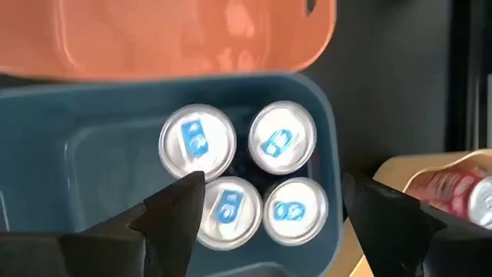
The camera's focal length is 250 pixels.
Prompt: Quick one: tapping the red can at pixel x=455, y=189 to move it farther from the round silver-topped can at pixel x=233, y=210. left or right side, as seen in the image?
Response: left

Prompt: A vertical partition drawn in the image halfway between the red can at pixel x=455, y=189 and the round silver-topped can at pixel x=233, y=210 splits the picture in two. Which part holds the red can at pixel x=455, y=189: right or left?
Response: right

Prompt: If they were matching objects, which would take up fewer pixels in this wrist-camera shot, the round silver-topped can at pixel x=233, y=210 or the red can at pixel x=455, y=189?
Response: the red can

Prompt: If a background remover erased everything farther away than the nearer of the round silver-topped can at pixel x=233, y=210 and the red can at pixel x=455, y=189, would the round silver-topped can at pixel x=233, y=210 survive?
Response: yes

